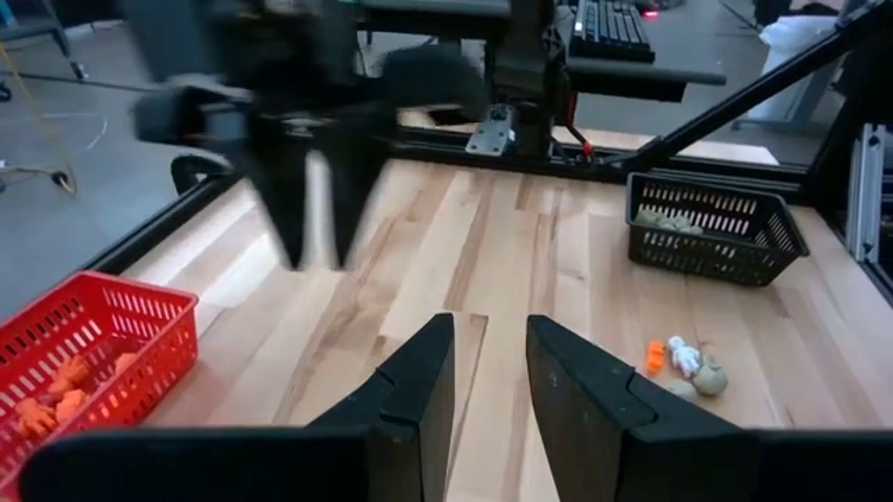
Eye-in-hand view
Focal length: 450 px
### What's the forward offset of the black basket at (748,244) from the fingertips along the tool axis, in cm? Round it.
29 cm

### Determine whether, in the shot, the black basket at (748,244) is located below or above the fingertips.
above

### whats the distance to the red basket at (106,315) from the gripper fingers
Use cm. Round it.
38 cm

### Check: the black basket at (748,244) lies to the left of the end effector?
no

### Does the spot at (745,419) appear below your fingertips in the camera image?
yes

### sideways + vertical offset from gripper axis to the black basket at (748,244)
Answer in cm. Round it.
right by 26 cm / down by 7 cm

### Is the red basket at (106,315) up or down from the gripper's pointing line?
down

